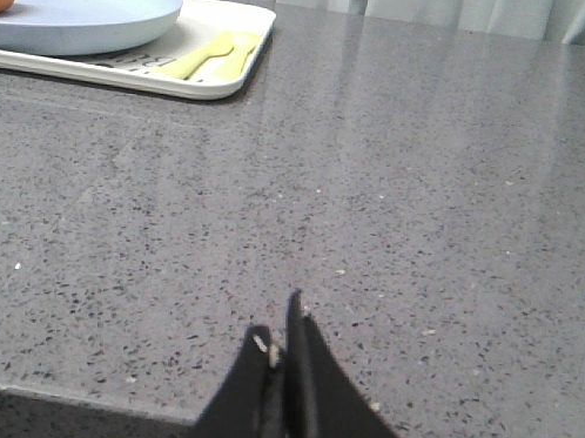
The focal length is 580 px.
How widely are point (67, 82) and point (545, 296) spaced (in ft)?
1.077

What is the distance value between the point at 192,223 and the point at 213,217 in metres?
0.011

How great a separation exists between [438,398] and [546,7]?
0.634m

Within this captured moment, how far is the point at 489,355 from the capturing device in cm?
22.2

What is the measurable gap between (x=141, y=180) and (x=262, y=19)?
35.9 centimetres

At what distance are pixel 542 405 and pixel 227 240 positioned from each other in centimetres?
13.9

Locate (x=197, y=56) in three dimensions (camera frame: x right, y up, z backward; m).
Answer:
(-0.077, 0.131, -0.465)

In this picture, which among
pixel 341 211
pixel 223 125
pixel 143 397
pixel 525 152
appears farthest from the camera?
pixel 525 152

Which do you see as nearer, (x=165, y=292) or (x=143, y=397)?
(x=143, y=397)

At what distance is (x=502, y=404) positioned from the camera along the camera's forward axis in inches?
7.93

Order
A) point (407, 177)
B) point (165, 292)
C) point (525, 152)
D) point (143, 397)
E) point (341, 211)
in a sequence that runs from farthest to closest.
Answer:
point (525, 152)
point (407, 177)
point (341, 211)
point (165, 292)
point (143, 397)

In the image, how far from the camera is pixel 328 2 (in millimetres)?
719

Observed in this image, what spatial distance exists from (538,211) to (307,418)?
28.2cm

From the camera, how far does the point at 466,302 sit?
248mm

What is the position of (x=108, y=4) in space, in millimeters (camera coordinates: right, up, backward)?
(-187, 218, -582)

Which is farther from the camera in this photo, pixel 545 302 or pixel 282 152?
pixel 282 152

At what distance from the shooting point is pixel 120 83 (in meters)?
0.391

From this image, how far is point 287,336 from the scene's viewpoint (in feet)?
0.355

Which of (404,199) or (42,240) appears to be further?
(404,199)

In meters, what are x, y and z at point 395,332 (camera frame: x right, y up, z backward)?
(0.039, -0.044, -0.225)

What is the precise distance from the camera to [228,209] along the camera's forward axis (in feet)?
0.928

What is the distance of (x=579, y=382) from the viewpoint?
216mm

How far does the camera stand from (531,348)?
0.228m
